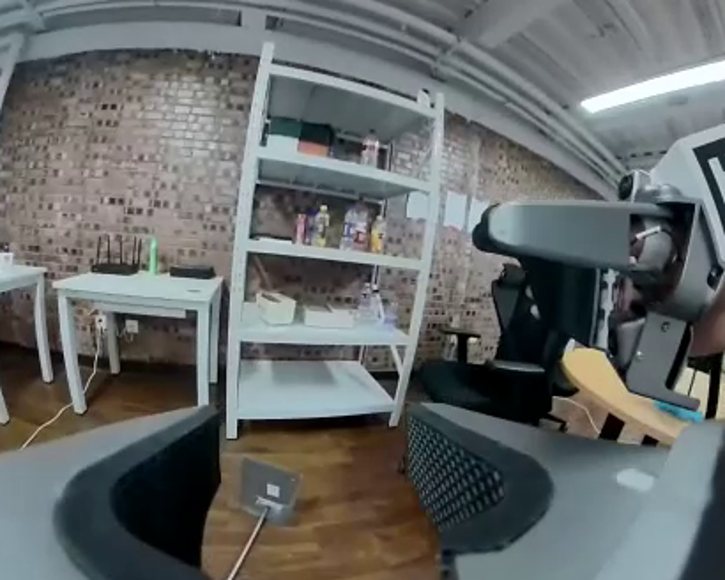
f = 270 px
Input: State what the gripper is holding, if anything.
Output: Nothing; its jaws are open
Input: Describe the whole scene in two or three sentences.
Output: A wide-angle view shows a room with a brick-patterned wall, a dark wood floor and exposed pipes along the ceiling. A tall white shelving unit holding bottles and boxes stands in the middle, with small white tables to its left and a black office chair to its right. Dark gripper fingers frame the bottom of the view, and part of a robot is visible on the right.
Input: depth check: the spot at pixel (228,354) vs the point at (266,492), which is farther
Output: The spot at pixel (228,354)
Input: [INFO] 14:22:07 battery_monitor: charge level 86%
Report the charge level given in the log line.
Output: 86%
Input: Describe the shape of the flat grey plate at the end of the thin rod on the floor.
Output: It is roughly rectangular.
